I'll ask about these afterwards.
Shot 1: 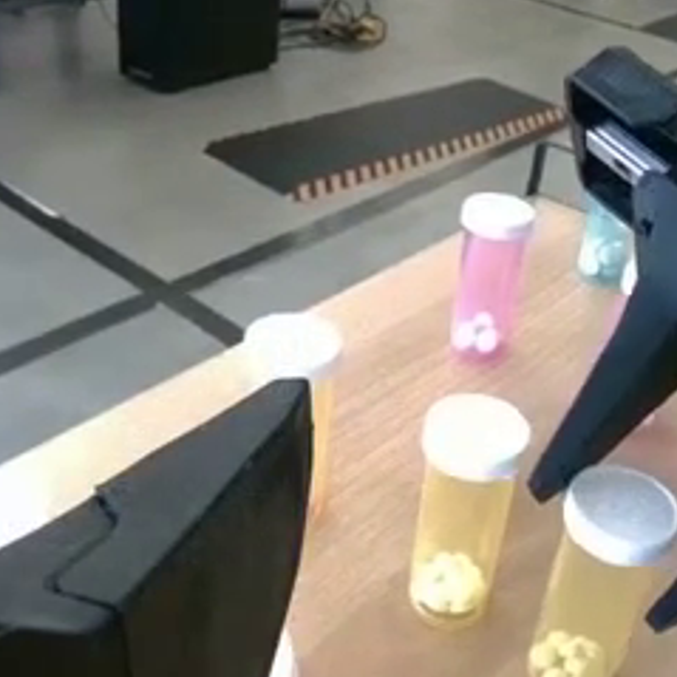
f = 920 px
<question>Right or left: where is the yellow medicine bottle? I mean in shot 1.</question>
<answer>right</answer>
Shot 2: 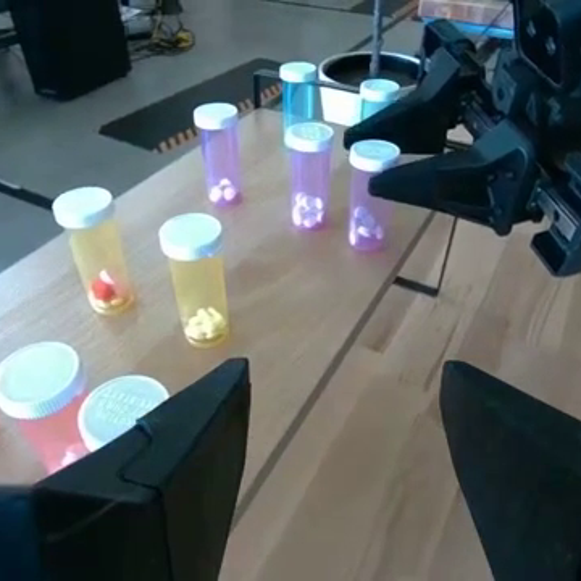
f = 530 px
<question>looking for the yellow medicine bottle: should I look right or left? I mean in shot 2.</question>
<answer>left</answer>
